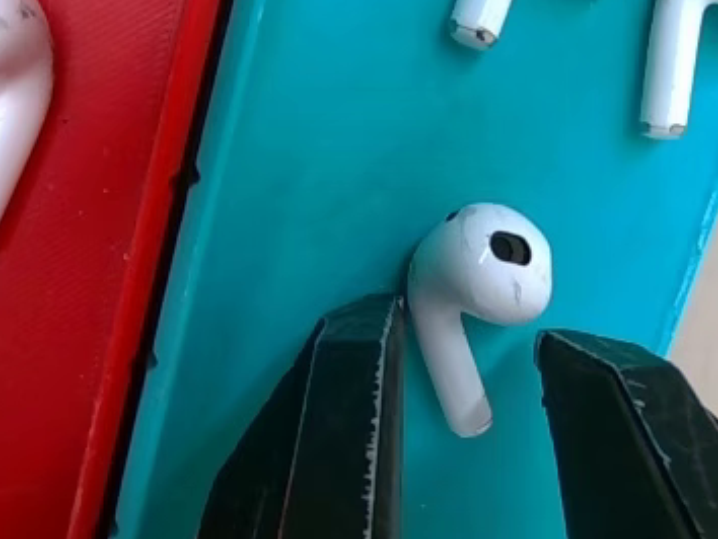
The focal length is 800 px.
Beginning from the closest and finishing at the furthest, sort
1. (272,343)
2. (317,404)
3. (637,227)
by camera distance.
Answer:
(317,404) < (272,343) < (637,227)

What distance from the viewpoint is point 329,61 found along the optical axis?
0.09 metres

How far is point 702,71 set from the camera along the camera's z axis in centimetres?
11.1

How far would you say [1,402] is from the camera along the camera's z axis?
0.09m

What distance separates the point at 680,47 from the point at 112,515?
0.09 metres

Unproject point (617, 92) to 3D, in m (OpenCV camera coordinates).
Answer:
(0.036, -0.025, 0.109)

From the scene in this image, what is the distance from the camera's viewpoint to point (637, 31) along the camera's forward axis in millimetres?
107

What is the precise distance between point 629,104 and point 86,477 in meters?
0.08

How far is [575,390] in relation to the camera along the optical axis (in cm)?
8.5

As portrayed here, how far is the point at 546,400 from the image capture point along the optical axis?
94 millimetres

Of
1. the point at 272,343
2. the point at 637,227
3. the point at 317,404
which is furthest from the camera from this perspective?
the point at 637,227

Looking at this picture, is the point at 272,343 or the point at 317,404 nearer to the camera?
the point at 317,404

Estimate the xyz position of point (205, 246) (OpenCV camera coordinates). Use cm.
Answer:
(-1.6, -0.2, 8.6)

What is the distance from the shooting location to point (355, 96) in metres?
0.10

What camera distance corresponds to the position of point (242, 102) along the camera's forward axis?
8.8 centimetres

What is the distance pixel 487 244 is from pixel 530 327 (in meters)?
0.02

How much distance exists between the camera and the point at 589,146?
110 mm

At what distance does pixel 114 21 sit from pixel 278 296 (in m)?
0.03

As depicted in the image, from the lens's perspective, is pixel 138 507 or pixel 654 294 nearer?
pixel 138 507

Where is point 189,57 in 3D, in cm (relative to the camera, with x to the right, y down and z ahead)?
(-1.7, -2.1, 8.2)

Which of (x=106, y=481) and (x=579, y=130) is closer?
(x=106, y=481)
